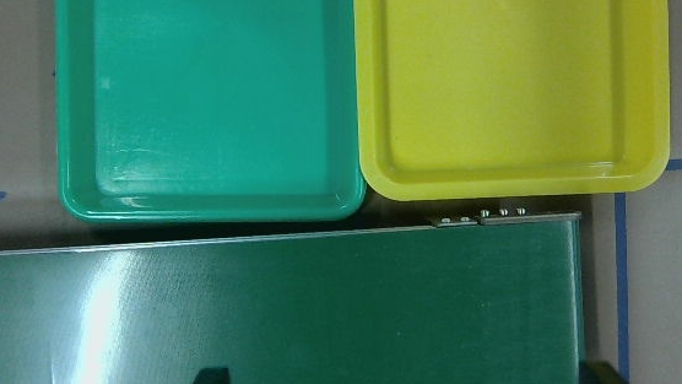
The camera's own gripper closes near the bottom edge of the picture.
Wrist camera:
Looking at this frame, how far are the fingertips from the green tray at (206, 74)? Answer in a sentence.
The fingertips are 15.4 inches from the green tray at (206, 74).
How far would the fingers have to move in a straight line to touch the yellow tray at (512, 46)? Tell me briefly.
Estimated at 15.9 inches.
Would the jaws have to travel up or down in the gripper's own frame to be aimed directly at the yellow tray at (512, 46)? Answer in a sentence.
For pointing at the yellow tray at (512, 46), the required vertical shift in the tool frame is up.
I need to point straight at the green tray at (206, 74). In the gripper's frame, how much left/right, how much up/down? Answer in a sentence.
To center the green tray at (206, 74) on the tool axis, the gripper moves 5.7 inches to the left and 4.4 inches up.
